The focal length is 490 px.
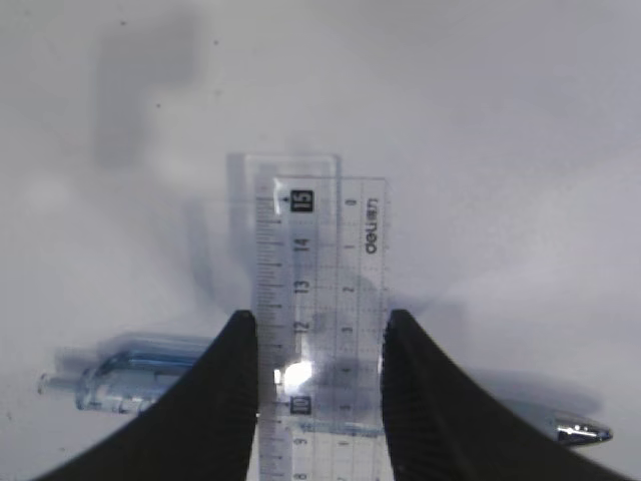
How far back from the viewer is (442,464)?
6.9cm

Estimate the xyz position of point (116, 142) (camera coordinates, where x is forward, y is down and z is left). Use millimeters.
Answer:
(131, -21, 55)

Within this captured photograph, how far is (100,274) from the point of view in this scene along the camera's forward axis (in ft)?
0.451

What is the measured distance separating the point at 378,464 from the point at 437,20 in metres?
0.118

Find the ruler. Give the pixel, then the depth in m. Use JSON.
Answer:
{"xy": [321, 301], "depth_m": 0.126}

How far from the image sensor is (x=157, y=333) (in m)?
0.140

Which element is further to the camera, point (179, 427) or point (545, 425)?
point (545, 425)

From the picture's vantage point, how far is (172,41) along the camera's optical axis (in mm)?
127

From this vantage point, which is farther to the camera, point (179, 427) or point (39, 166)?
point (39, 166)

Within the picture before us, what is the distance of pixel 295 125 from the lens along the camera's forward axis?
13.0cm

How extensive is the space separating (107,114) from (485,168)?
0.330ft

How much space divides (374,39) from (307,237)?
5.3 centimetres

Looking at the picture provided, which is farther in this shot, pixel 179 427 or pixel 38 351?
pixel 38 351

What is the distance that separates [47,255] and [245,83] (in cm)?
7.2

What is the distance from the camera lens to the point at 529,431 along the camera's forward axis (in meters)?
0.071

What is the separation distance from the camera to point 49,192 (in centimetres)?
13.4

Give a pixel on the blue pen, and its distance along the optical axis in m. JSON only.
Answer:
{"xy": [131, 375], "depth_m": 0.136}

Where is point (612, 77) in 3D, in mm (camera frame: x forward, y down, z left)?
(126, -37, -74)

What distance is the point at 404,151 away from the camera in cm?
13.0
